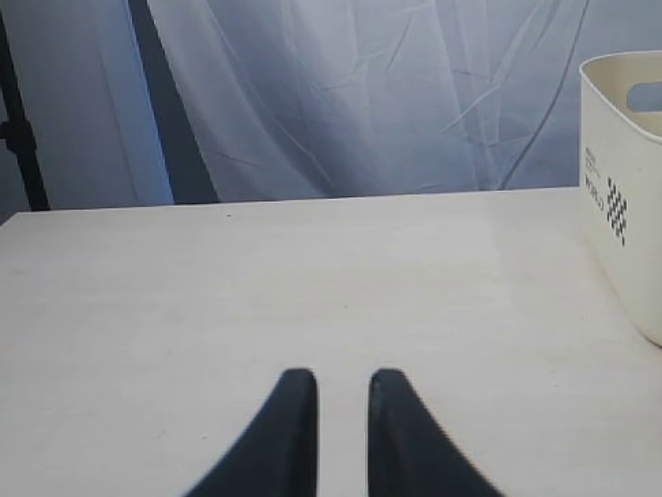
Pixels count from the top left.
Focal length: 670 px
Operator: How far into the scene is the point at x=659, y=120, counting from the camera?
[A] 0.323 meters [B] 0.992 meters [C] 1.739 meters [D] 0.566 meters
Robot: [D]
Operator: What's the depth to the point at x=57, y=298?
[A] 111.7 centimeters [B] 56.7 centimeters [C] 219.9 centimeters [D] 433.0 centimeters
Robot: [B]
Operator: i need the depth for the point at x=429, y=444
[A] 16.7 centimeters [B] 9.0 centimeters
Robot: [B]
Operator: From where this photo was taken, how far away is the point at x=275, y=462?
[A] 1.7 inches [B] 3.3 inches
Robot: [B]
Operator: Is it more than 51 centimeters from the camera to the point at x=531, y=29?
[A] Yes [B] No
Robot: [A]
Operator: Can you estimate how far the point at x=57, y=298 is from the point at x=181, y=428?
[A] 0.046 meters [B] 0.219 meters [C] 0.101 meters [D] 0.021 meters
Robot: [B]
